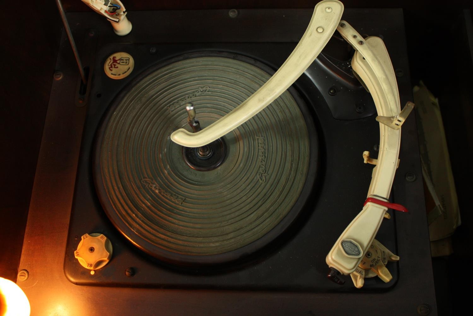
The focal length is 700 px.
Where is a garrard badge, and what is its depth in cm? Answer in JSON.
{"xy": [119, 65], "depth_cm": 87.3}
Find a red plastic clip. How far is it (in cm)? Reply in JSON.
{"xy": [386, 204], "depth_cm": 71.1}
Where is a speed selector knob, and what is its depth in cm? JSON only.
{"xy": [93, 251], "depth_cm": 77.0}
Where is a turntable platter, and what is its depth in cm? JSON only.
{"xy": [192, 193], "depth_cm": 78.2}
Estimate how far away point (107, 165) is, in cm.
80.2
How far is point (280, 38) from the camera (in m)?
0.887
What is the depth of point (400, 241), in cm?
78.3
